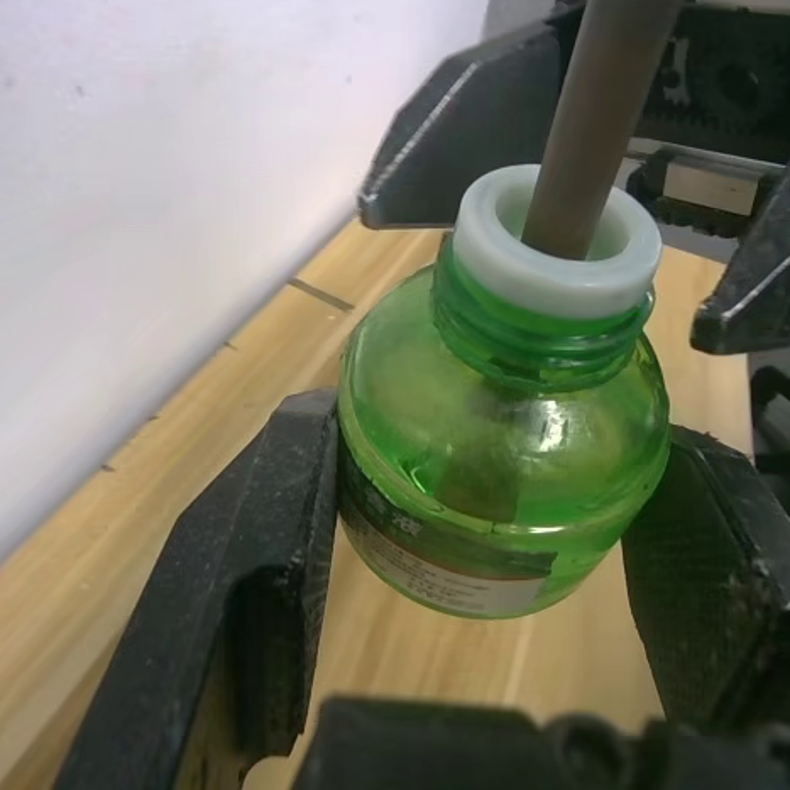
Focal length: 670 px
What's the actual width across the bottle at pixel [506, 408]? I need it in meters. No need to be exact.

About 0.04m across.

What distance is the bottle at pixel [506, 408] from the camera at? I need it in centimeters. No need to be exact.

Close to 7cm.

